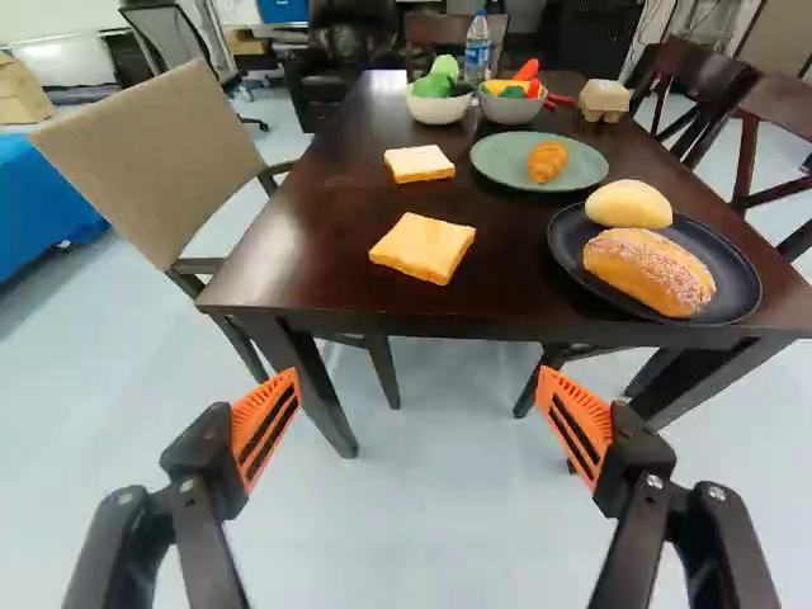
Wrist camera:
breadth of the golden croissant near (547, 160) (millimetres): 66
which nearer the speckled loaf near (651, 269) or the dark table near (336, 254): speckled loaf
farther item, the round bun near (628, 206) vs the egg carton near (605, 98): egg carton
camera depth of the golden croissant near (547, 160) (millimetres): 531
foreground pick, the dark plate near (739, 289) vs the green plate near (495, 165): dark plate
